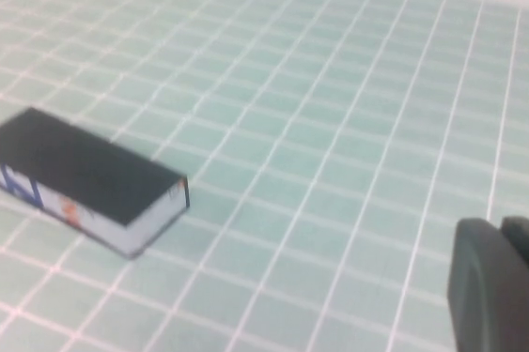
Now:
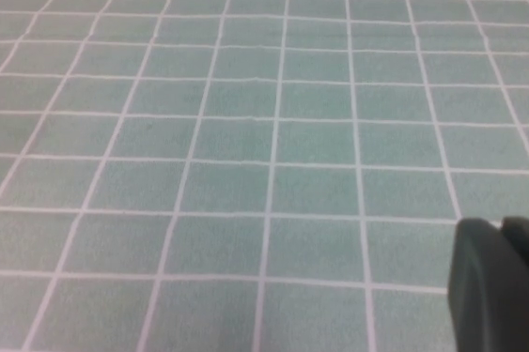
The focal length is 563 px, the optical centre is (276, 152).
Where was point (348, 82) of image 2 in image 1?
hidden
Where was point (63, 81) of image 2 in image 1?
[258, 172]
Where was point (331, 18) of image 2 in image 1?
[478, 163]
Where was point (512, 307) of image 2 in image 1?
on the gripper
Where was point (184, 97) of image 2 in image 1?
[344, 210]
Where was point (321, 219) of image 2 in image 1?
[432, 350]
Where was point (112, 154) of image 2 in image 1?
[284, 247]
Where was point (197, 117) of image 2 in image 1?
[351, 231]
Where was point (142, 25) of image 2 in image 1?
[322, 135]
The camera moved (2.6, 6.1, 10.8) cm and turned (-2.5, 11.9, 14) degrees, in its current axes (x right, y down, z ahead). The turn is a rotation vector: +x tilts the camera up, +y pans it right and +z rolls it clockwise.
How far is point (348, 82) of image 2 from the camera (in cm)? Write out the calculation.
In image 1: hidden, so can't triangulate
Depth by eye ≈ 38.3 cm
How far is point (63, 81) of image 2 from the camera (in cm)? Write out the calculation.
In image 1: (258, 172)
Lens distortion: small
Corrected for the turn = (258, 172) rotated by (2.5, -11.9, -14) degrees = (142, 166)
Disparity in y = 166 - 81 = 85 px
Pixels from centre = 166 - 152 = 14 px
Depth = (focal length * move down - pixels from centre * move ahead) / disparity = (563 * 6.1 - 14 * 10.8) / 85 = (3434.3 - 151.2) / 85 = 3283.1 / 85 = 38.6 cm
